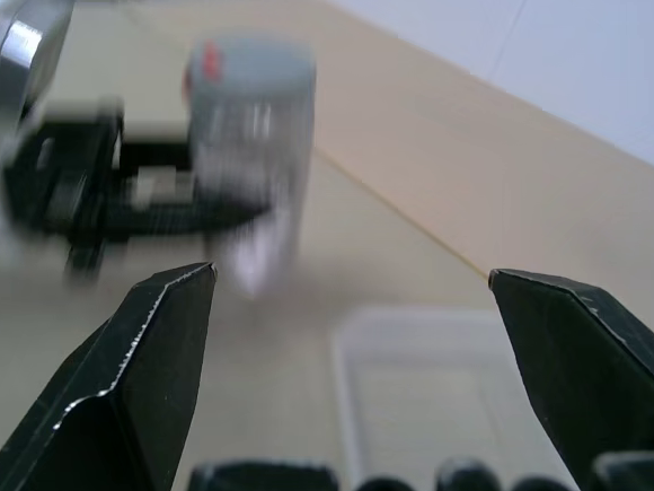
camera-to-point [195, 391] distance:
9 cm
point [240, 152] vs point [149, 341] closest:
Point [149, 341]
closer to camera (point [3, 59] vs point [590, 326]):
Point [590, 326]
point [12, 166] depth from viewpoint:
17 cm
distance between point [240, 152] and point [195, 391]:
12 cm
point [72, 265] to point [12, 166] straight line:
5 cm
